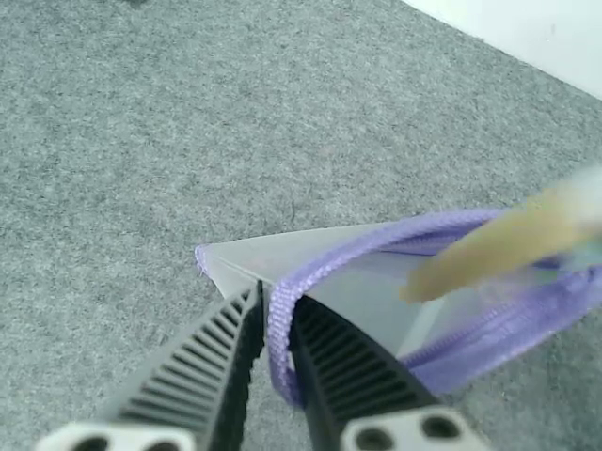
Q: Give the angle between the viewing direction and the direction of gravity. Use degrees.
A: 24°.
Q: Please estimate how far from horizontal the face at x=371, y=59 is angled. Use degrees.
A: 0°.
